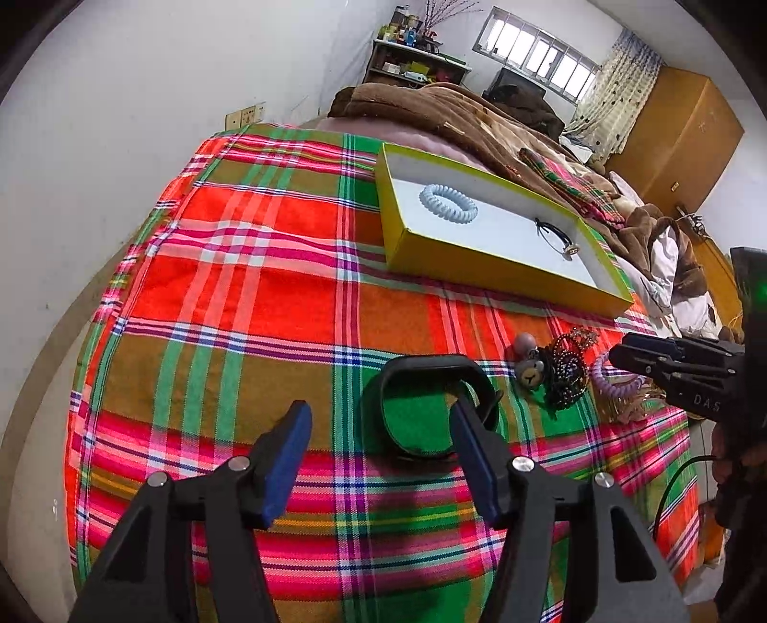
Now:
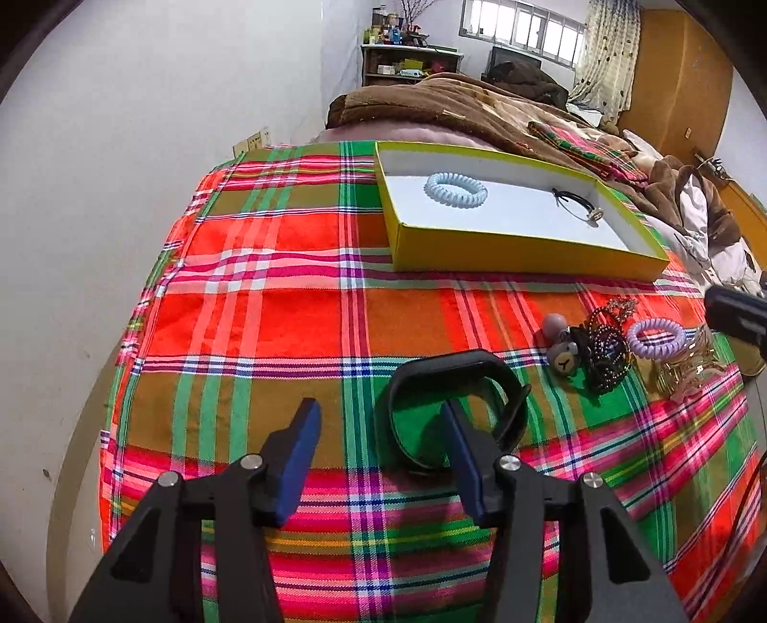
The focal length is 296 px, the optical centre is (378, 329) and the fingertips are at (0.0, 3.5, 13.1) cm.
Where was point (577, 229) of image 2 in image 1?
[553, 260]
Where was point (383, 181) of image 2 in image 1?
[389, 183]
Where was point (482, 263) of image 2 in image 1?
[466, 277]
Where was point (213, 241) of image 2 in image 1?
[211, 208]
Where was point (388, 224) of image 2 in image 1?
[384, 224]
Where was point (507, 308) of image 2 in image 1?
[484, 321]
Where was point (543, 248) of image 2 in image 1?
[521, 273]
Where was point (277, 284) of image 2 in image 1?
[275, 264]
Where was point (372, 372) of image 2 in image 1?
[362, 362]
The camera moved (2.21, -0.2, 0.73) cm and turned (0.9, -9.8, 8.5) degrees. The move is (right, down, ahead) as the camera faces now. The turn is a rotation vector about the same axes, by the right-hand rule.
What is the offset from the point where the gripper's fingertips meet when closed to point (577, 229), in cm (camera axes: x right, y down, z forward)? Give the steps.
Match in image 1: (553, 260)
Lens distortion: too large to triangulate
Depth ≈ 22.7 cm
Right of the camera ≈ 19.3 cm
Down from the camera ≈ -9.6 cm
Offset = (right, down, depth) - fingertips = (19.3, -9.6, 22.7) - (0.0, 3.5, 13.1) = (19.3, -13.1, 9.6) cm
Would closing now pinch that exact spot? no
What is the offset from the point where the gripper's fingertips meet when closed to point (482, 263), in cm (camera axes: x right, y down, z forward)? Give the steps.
Match in image 1: (466, 277)
Lens distortion: small
Without the rotation = (466, 277) rotated by (-0.9, 9.8, -8.5) degrees = (515, 261)
Shift in x = 515 - 482 = 33 px
Pixels from centre = 515 - 378 = 137 px
Depth = (focal length * move right - pixels from centre * move ahead) / shift = (296 * 2.21 - 137 * 0.73) / 33 = (654.16 - 100.01) / 33 = 554.15 / 33 = 16.8 cm
Right of the camera ≈ 6.3 cm
Down from the camera ≈ -3.9 cm
Offset = (right, down, depth) - fingertips = (6.3, -3.9, 16.8) - (0.0, 3.5, 13.1) = (6.3, -7.4, 3.7) cm
Would closing now pinch that exact spot? no
